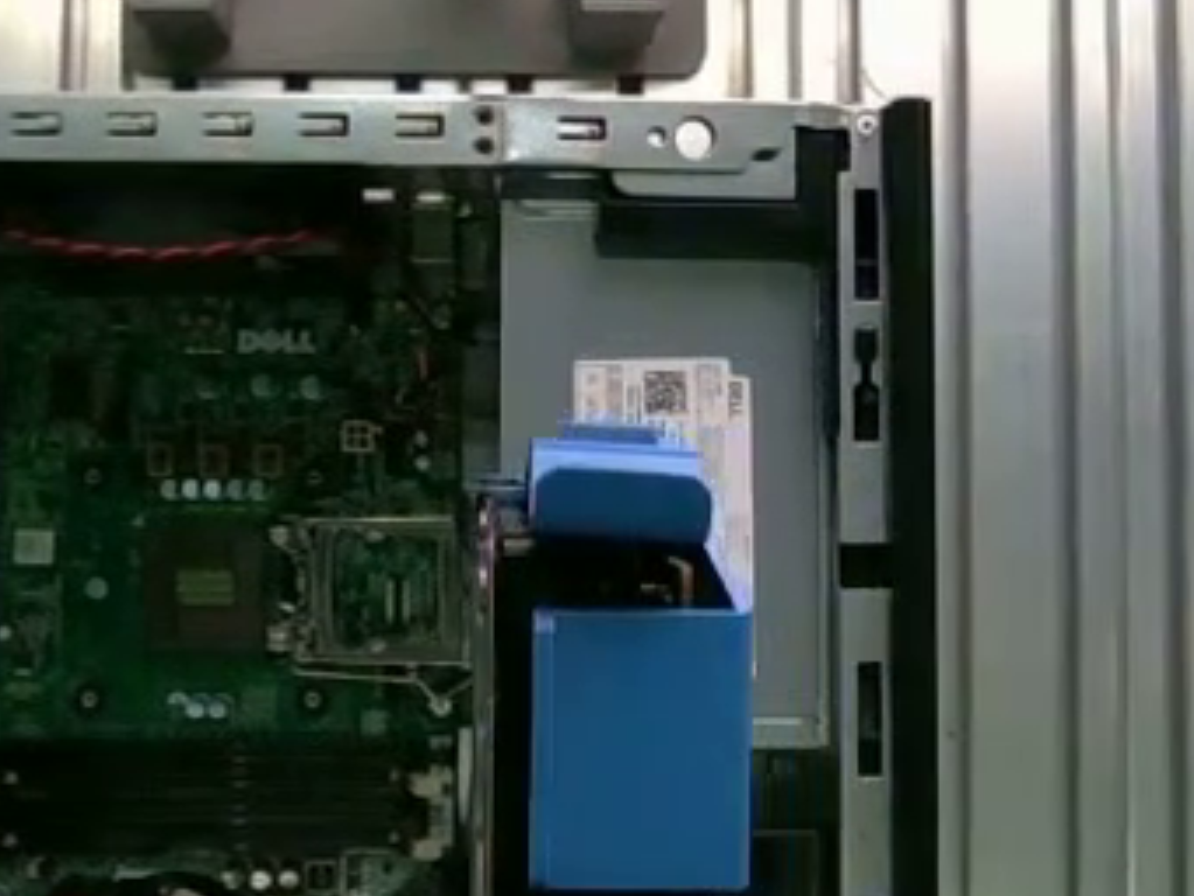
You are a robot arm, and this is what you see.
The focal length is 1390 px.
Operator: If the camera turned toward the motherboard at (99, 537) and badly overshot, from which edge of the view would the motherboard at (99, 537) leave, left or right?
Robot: right
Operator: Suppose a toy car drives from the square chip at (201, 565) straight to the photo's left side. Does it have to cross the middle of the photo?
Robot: no
